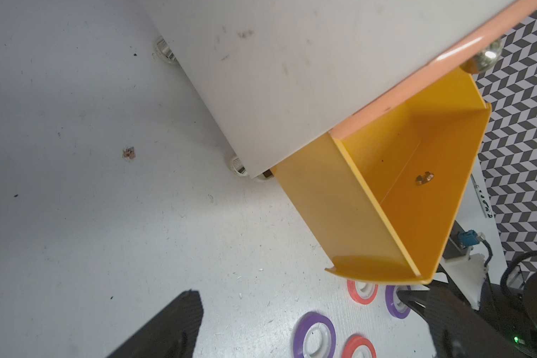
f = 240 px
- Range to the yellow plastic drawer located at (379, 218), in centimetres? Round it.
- 12 centimeters.
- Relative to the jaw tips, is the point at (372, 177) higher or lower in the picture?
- The point at (372, 177) is higher in the picture.
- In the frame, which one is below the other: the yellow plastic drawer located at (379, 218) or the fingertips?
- The fingertips appear below the yellow plastic drawer located at (379, 218) in the frame.
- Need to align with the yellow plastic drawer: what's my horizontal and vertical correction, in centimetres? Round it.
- You'd go 4 centimeters right and 1 centimeter up.
